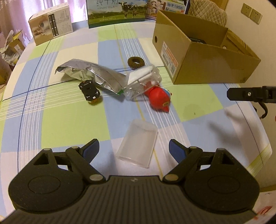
the small black toy car at x=89, y=91 how wide
No need to be exact. Reply in plain English.
Answer: I'd say 3 cm.
Estimate the true distance between the open brown cardboard box at x=203, y=56 and the red round toy at x=158, y=99. No need to be exact. Reply in plain English.
Answer: Best guess: 14 cm.
How far from the camera would you say the crumpled silver foil bag at x=96, y=74 is? No need to be exact. Reply in plain English.
Answer: It's roughly 24 cm from the lens.
